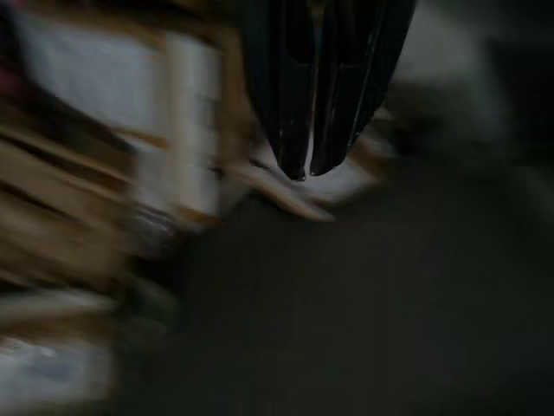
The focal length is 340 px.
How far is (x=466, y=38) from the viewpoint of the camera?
793 mm

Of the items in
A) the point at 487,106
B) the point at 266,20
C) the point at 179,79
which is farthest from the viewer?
the point at 487,106

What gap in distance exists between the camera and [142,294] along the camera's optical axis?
0.814 meters

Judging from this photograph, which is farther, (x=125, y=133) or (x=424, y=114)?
(x=424, y=114)

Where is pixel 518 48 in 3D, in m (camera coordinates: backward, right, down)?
(-0.773, 0.549, -0.375)

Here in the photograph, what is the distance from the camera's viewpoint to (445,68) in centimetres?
80.4

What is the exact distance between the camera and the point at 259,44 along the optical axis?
0.069 meters

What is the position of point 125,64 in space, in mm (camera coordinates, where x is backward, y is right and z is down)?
(-444, -197, -195)

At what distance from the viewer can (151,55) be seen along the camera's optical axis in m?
0.434

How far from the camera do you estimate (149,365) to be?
0.820 meters

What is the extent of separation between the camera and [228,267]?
3.017 ft

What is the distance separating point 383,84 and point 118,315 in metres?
0.820

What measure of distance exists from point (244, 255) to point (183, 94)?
21.10 inches

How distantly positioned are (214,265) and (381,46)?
913 millimetres

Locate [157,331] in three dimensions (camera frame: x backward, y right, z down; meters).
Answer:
(-0.801, -0.281, 0.275)

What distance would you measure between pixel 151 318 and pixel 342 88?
32.87 inches

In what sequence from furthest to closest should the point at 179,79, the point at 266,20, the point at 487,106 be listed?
1. the point at 487,106
2. the point at 179,79
3. the point at 266,20

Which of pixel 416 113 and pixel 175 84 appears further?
pixel 416 113

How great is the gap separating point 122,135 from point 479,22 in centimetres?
81.7

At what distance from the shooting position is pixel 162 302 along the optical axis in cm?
82.6

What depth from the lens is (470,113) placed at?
2.618ft

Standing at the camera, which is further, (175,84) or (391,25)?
(175,84)
